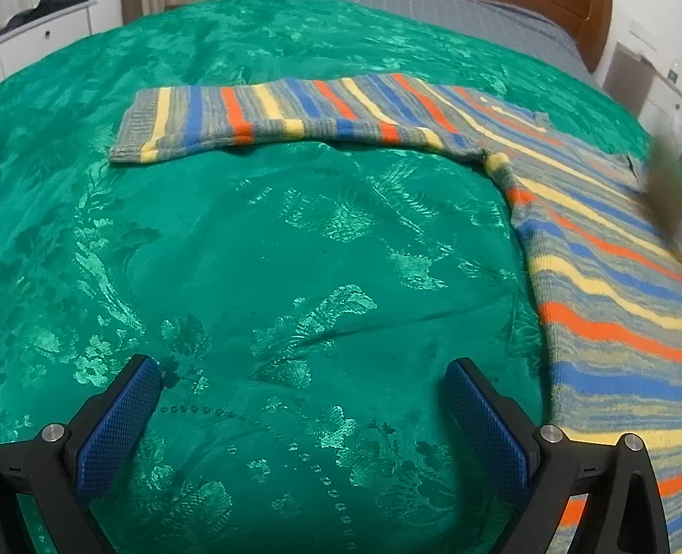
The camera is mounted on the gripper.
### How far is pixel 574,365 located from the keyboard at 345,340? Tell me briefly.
I can't spot any keyboard.

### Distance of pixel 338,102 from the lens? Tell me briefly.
Pixel 338,102 appears at a camera distance of 8.8 in.

